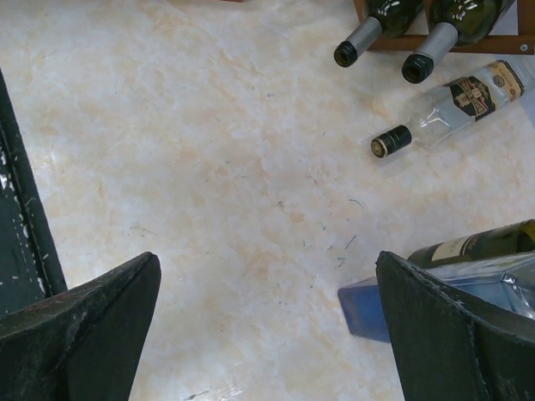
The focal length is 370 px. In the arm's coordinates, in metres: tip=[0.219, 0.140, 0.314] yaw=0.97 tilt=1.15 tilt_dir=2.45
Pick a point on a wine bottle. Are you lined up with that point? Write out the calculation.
Wine bottle: pixel (464, 19)
Spot straight below the gripper: (218, 293)
Offset right in the image ≈ 0.234 m
Offset up in the image ≈ 0.280 m
Image right, in the arm's axes = (cos(yaw), sin(yaw)) = (cos(0.97), sin(0.97)) = (0.565, 0.825)
Image up, in the arm's axes = (-sin(yaw), cos(yaw)) = (-0.825, 0.565)
Move = offset right × image right + offset up × image up = 0.234 × (0.565, 0.825) + 0.280 × (-0.825, 0.565) = (-0.099, 0.351) m
Goal = tip + move = (0.219, 0.140) + (-0.099, 0.351) = (0.120, 0.491) m
Length of the move = √((-0.099)² + 0.351²) = 0.365 m
Lined up (within 0.02 m)? 0.365 ≥ 0.02, so no
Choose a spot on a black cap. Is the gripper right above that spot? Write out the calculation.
Black cap: pixel (392, 139)
Spot straight below the gripper: (218, 293)
Offset right in the image ≈ 0.209 m
Offset up in the image ≈ 0.194 m
Image right, in the arm's axes = (cos(yaw), sin(yaw)) = (cos(0.97), sin(0.97)) = (0.565, 0.825)
Image up, in the arm's axes = (-sin(yaw), cos(yaw)) = (-0.825, 0.565)
Move = offset right × image right + offset up × image up = 0.209 × (0.565, 0.825) + 0.194 × (-0.825, 0.565) = (-0.042, 0.282) m
Goal = tip + move = (0.219, 0.140) + (-0.042, 0.282) = (0.177, 0.422) m
Length of the move = √((-0.042)² + 0.282²) = 0.285 m
Lined up (within 0.02 m)? 0.285 ≥ 0.02, so no
